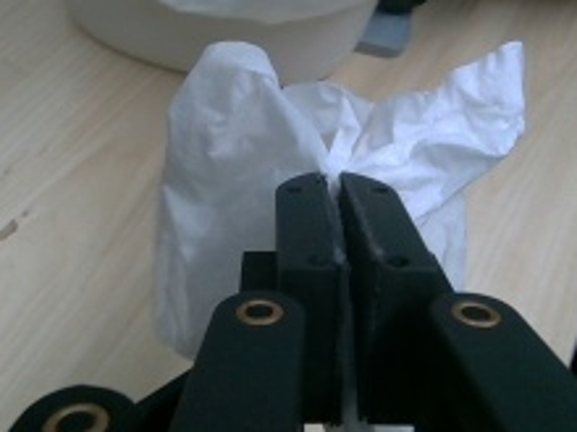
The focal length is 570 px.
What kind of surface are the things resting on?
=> A light wood-grain surface
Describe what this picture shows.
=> A black robot gripper is at a crumpled white sheet of paper or thin cloth on a light wooden surface, with part of a round pale container behind it.
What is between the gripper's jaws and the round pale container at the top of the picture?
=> A crumpled white sheet
Point 137,77 vs point 444,344, which is nearer the lens?
=> point 444,344
How far from the camera would you say the paper at 250,155 is in centimetres?
=> around 13.2 cm
